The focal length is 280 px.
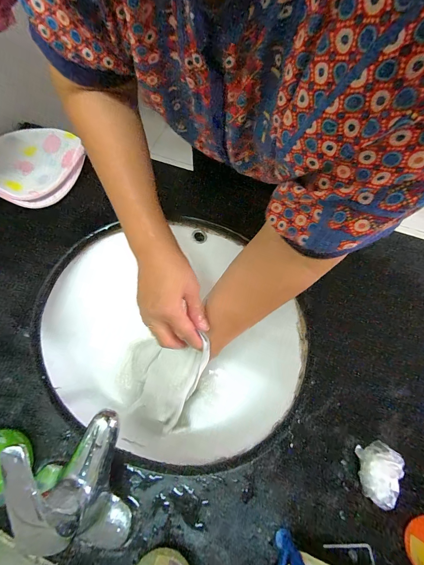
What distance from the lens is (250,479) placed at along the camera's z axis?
0.350m

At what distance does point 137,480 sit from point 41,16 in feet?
1.622

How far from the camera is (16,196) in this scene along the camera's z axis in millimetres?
467

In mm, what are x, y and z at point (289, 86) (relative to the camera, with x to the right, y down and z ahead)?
(53, -134, 188)

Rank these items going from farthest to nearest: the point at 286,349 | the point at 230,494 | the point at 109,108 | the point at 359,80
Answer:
the point at 286,349
the point at 230,494
the point at 109,108
the point at 359,80

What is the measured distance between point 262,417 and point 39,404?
337 mm

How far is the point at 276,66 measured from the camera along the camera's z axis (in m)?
0.200

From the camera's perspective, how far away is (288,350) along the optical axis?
471 millimetres

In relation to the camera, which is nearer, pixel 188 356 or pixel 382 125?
pixel 382 125

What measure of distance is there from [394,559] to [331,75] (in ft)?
1.521

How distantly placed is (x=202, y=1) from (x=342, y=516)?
51.0cm

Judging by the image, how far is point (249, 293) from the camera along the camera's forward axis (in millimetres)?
319

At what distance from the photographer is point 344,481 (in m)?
0.348

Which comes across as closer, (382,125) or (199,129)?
(382,125)

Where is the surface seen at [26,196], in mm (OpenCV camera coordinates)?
(-326, -152, 474)

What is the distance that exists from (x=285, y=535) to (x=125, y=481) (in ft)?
0.648

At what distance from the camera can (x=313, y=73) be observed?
165 mm

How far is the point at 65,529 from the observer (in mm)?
249

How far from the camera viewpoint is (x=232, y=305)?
0.334 metres

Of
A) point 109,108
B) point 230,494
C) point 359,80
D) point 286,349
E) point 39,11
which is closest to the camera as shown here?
point 359,80

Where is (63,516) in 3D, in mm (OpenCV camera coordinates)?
(-137, 215, 253)

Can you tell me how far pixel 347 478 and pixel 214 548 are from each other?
177 mm

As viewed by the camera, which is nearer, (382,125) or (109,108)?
(382,125)
